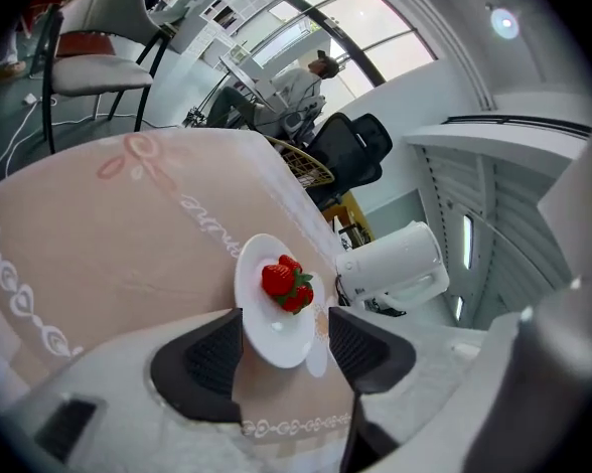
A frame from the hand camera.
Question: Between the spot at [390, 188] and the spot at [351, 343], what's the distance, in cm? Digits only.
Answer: 411.3

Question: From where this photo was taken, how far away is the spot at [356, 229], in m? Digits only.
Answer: 3.483

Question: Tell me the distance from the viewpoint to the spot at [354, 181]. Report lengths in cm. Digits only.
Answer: 98.7

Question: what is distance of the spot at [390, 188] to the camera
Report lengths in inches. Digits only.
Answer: 129.5

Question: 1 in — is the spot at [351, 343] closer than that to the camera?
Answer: No.

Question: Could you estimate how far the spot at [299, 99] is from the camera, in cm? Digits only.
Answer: 84.2

